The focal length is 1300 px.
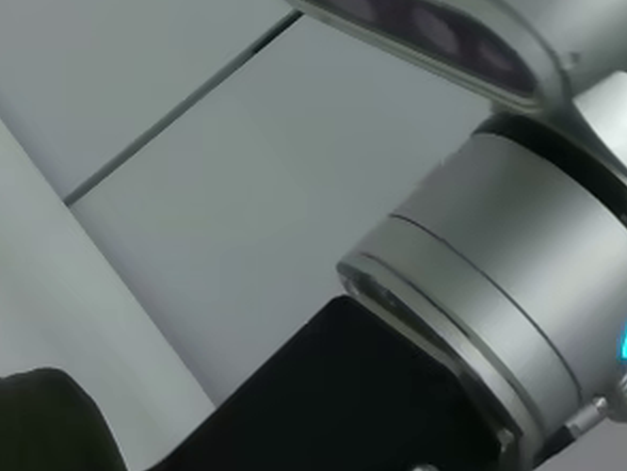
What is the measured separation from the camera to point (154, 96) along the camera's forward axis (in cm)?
81.8

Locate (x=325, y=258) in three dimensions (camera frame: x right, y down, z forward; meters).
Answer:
(0.007, 0.014, 0.810)

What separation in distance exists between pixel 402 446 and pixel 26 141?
568 millimetres

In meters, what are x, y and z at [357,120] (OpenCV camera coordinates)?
(0.027, -0.071, 0.800)

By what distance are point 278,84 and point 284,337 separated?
0.521ft

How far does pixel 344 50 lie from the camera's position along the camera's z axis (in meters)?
0.797

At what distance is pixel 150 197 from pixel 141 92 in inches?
2.65

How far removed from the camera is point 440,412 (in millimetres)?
316

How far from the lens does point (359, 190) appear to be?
80.3 centimetres

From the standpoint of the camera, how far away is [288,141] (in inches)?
31.77

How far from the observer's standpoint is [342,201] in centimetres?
80.5

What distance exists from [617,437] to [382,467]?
512 mm

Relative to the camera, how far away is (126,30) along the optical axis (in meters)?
0.817

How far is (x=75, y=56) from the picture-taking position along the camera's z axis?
82.4 centimetres

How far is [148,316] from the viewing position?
32.52 inches

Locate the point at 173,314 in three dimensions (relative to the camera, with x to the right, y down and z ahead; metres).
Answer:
(-0.089, 0.051, 0.827)

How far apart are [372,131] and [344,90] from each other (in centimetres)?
3.0

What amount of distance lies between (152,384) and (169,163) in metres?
0.151
